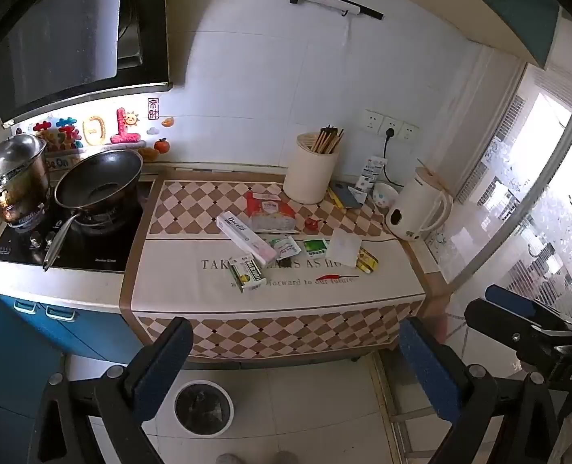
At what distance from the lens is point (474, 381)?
0.055m

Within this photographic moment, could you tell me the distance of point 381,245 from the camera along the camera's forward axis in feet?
2.576

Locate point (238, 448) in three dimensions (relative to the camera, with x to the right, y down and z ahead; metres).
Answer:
(-0.234, 0.992, 0.802)

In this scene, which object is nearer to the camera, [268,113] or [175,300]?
[175,300]

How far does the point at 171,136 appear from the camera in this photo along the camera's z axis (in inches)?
29.89

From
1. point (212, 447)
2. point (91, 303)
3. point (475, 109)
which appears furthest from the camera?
point (212, 447)

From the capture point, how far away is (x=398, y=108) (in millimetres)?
779

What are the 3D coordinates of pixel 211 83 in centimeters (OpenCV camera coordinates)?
(-23.7, -46.8, 65.7)

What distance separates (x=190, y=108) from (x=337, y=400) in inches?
57.27

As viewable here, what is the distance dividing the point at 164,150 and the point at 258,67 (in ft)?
1.424

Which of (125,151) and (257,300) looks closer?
(257,300)

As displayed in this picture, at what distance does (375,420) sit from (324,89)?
1.550 metres

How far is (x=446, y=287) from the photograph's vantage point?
0.715 metres

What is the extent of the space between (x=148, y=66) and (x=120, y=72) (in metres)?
0.094

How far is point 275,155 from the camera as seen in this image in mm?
895

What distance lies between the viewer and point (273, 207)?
81.2 centimetres

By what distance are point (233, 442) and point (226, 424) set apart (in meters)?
0.265

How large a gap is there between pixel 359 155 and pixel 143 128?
821mm

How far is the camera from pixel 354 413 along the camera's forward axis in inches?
39.85

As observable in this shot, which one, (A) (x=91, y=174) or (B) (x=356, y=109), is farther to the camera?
(B) (x=356, y=109)

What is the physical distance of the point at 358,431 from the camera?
0.938m

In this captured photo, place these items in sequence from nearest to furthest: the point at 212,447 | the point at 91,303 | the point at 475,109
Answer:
1. the point at 91,303
2. the point at 475,109
3. the point at 212,447

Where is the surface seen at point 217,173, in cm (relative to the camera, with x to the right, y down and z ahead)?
(-25.0, -21.6, 87.6)
